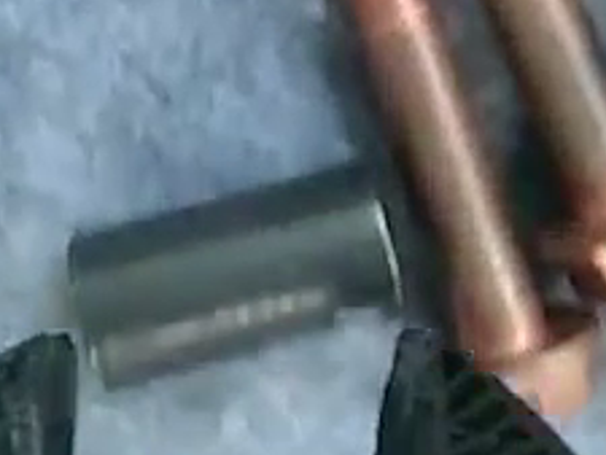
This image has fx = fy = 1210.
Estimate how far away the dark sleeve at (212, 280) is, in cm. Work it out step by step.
Actual size ~ 3.9 cm
Endpoints: (72, 317), (403, 231)
Size in the image = sqrt((403 - 72)**2 + (317 - 231)**2) = 342 px
Depth = focal length * actual size / size in the image = 1210 * 3.9 / 342 = 13.8 cm
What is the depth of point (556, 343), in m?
0.135
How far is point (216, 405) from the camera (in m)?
0.147
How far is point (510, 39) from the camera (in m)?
0.134
